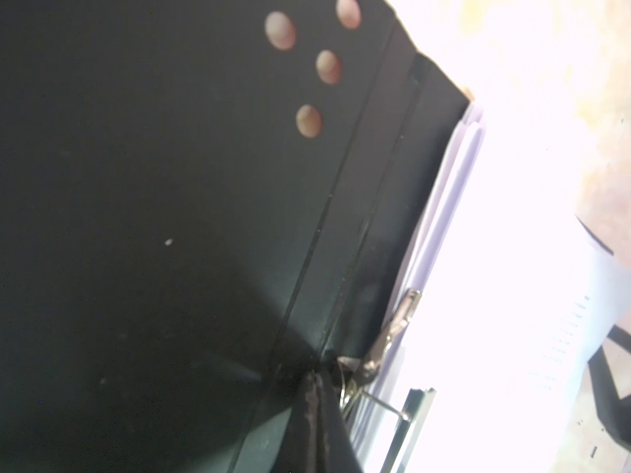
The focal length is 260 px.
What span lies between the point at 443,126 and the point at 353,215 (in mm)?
50

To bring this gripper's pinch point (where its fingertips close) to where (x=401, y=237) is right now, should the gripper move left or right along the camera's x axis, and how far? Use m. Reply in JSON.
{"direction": "right", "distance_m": 0.034}

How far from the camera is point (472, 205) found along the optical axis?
107 mm

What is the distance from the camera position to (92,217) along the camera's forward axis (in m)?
0.06

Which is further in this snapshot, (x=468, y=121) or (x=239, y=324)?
(x=468, y=121)

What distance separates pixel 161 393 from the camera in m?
0.07

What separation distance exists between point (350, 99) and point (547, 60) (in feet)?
0.38

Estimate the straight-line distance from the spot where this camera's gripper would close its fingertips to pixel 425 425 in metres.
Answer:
0.06

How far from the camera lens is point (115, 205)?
6.1 cm

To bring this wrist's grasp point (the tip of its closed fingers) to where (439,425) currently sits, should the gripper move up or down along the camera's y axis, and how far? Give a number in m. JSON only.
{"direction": "down", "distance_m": 0.035}

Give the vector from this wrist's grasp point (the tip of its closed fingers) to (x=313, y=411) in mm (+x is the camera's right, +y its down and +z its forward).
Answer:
(0, -6, -20)

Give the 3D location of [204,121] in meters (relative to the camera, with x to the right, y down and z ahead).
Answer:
(-0.028, -0.027, 0.066)

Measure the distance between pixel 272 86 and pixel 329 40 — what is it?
0.02 m

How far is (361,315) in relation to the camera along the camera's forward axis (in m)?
0.10

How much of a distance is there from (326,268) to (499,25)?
115 mm

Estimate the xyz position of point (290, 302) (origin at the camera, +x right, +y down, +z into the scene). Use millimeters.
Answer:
(-8, 20, 86)

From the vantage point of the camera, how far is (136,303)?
66 mm

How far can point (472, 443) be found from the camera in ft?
0.47

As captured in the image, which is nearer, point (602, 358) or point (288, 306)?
point (288, 306)

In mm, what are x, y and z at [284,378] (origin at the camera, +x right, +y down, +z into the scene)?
(-11, 46, 91)

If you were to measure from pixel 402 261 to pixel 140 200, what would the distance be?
0.09 m

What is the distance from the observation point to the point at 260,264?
0.261 feet

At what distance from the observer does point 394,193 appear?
0.10 meters

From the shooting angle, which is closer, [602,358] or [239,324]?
[239,324]

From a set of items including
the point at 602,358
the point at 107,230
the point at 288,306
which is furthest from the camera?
the point at 602,358

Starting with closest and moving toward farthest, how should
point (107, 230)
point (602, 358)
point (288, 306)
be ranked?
point (107, 230) < point (288, 306) < point (602, 358)

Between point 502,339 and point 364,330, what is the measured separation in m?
0.09
